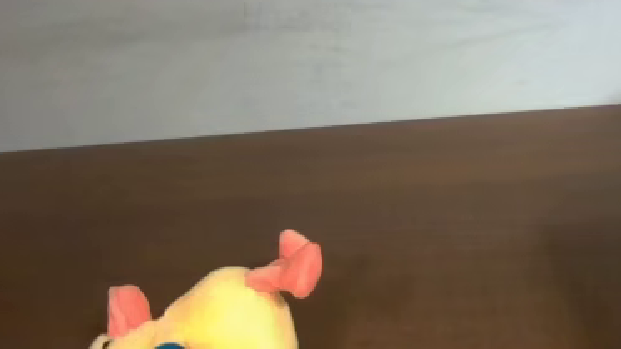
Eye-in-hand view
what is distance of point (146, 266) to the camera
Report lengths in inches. 17.1 in.
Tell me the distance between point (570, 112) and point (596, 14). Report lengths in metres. 0.104 m.
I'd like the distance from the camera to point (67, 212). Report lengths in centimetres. 53.2 cm.
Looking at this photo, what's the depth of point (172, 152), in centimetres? 62.4 cm.
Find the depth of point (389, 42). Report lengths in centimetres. 57.7 cm.
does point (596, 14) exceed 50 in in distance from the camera No.
